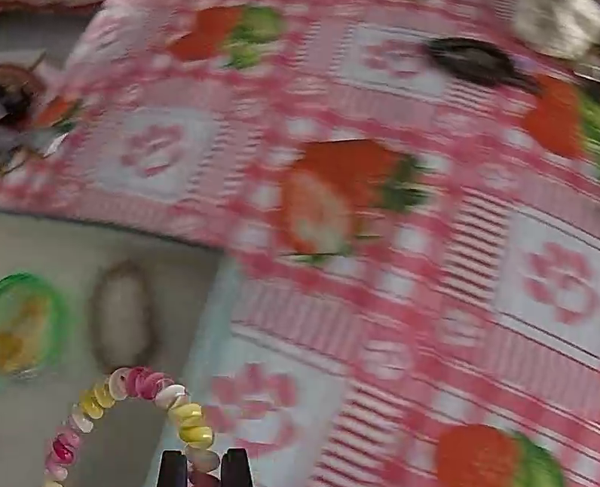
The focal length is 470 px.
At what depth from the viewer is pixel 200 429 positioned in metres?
0.118

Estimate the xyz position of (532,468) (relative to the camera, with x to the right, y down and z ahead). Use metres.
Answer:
(0.116, 0.096, 0.182)

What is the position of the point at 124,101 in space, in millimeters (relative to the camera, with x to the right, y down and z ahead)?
(-123, -111, 318)

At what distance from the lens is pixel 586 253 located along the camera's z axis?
0.741 ft

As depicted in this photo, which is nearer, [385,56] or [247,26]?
[385,56]

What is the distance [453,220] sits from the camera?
24.1 cm

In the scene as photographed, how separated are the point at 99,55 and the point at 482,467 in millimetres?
404

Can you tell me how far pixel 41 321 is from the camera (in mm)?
234

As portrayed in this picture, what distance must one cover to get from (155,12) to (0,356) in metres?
0.317

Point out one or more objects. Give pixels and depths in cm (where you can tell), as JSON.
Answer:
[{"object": "beaded bracelet", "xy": [92, 431]}, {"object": "tablecloth", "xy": [552, 288], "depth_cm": 21.9}]

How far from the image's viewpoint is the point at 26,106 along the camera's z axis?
634 mm

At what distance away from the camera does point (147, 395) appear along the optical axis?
12.1 cm

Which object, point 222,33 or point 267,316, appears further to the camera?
point 222,33

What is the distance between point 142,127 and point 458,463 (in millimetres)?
278

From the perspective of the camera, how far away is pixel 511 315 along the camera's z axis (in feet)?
0.708

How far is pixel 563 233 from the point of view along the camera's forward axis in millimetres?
232

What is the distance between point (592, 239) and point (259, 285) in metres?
0.193

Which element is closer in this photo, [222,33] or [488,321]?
[488,321]
